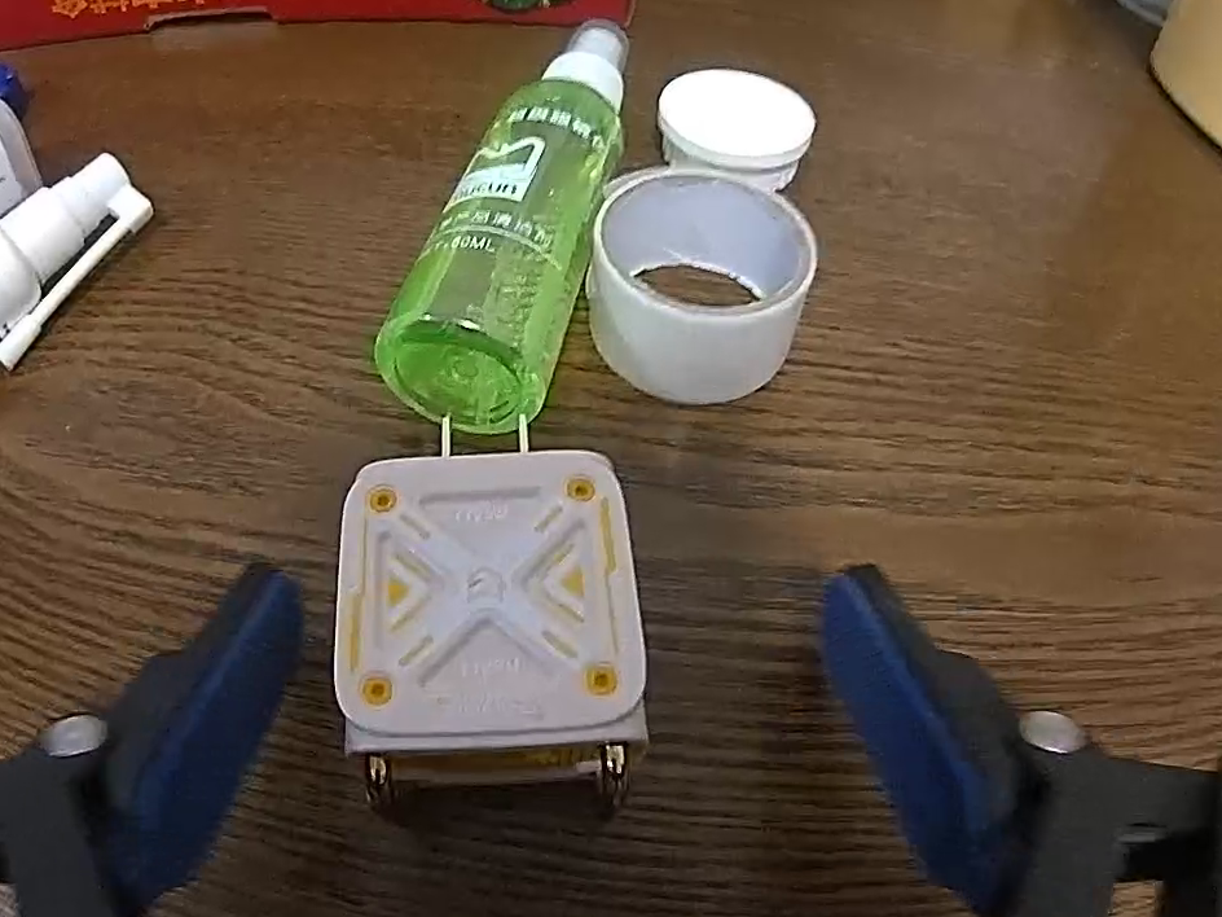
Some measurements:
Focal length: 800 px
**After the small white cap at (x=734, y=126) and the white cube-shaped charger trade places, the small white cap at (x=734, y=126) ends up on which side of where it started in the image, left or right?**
Left

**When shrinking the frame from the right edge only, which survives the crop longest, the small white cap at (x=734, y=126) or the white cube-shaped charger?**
The white cube-shaped charger

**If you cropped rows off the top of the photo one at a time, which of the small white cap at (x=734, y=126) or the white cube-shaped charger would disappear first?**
The small white cap

